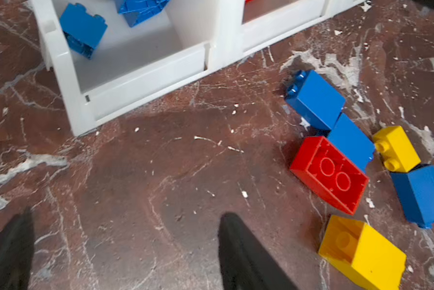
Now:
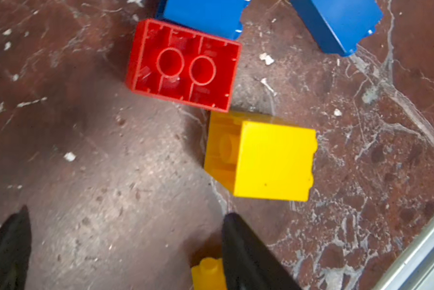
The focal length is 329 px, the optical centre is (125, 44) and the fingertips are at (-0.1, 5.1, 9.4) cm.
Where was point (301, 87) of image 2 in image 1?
[388, 235]
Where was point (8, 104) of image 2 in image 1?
[223, 143]
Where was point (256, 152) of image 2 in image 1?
[370, 245]
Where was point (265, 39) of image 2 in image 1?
[371, 190]
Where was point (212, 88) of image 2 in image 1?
[346, 195]
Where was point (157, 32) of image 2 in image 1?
[325, 146]
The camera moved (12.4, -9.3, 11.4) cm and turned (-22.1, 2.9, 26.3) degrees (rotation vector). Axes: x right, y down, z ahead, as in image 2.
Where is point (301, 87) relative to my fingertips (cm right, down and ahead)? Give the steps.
Same point in image 1: (388, 235)
Lens distortion: small, but non-square pixels can throw off triangulation
Depth ~ 18.9 cm
Right of the camera ~ 10.1 cm
Down from the camera ~ 2.3 cm
Offset = (right, down, depth) - fingertips = (10.1, 2.3, 18.9) - (-0.1, 5.1, 9.4) = (10.2, -2.8, 9.5) cm
Between the fingers? no
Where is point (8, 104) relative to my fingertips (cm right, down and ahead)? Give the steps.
Same point in image 1: (223, 143)
Lens distortion: small
Without the rotation = (223, 143) rotated by (22.1, -2.9, -26.3) degrees = (208, -31)
Disparity in x = 208 - 8 = 200 px
Pixels from centre = 208 - 125 = 83 px
Depth = (focal length * move right - pixels from centre * move ahead) / disparity = (329 * 12.4 - 83 * 11.4) / 200 = (4079.6 - 946.2) / 200 = 3133.4 / 200 = 15.7 cm
Right of the camera ~ -5.6 cm
Down from the camera ~ 2.7 cm
Offset = (right, down, depth) - fingertips = (-5.6, 2.7, 15.7) - (-0.1, 5.1, 9.4) = (-5.5, -2.4, 6.3) cm
Between the fingers? no
